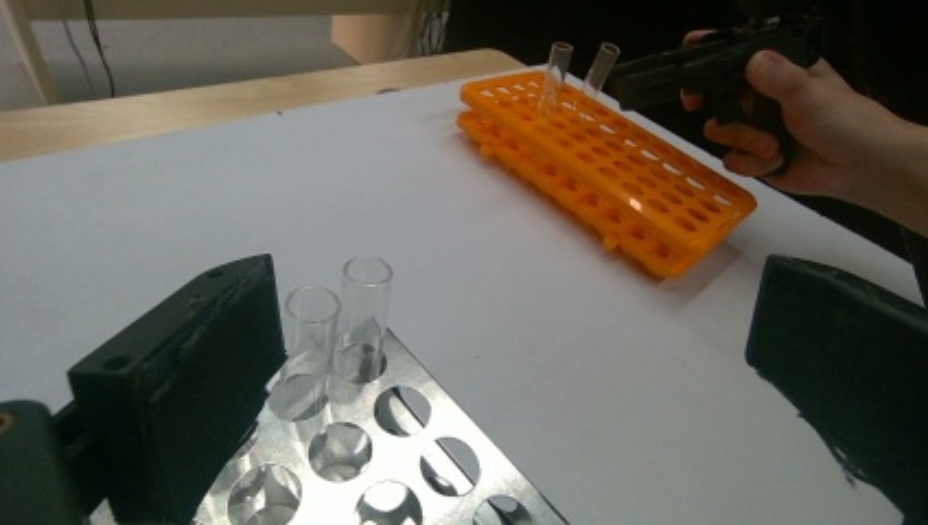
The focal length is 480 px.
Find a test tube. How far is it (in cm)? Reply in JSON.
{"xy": [561, 49], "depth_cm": 34.0}
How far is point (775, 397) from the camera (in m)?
0.296
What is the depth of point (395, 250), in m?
0.319
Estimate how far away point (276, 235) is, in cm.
30.6
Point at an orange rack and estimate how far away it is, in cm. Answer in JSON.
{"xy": [662, 208], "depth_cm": 34.6}
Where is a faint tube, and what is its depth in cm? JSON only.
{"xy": [366, 274], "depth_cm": 14.7}
